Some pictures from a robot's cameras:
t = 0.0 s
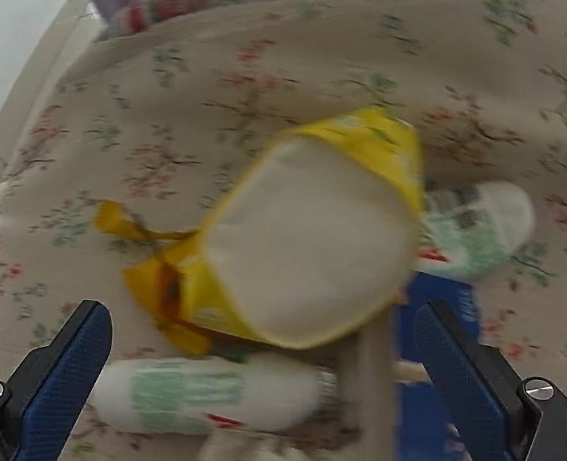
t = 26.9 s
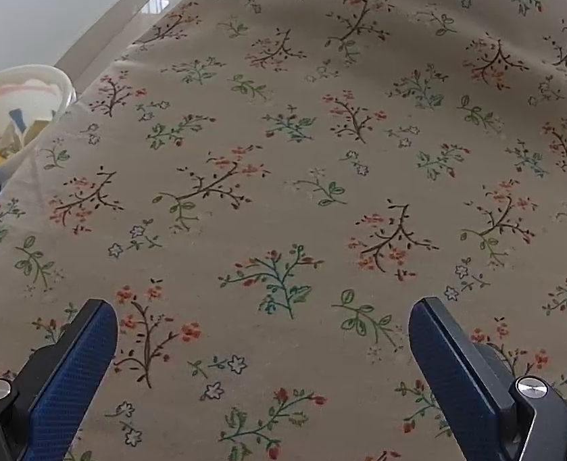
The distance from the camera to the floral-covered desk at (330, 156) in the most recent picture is 29 cm.
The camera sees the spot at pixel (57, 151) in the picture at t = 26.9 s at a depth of 28 cm.
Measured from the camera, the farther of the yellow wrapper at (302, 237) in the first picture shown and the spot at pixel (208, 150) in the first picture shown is the spot at pixel (208, 150) in the first picture shown.
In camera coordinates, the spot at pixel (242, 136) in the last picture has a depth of 30 cm.
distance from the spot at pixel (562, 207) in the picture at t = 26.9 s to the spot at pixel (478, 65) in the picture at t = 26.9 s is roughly 13 cm
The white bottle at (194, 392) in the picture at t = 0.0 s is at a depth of 17 cm.
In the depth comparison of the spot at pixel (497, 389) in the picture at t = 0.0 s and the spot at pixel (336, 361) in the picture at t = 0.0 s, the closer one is the spot at pixel (497, 389) in the picture at t = 0.0 s.
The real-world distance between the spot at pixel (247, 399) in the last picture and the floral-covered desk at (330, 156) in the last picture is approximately 17 cm.
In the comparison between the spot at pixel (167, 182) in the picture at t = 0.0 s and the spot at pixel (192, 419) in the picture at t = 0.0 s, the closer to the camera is the spot at pixel (192, 419) in the picture at t = 0.0 s.
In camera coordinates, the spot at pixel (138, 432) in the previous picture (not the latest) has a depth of 20 cm.
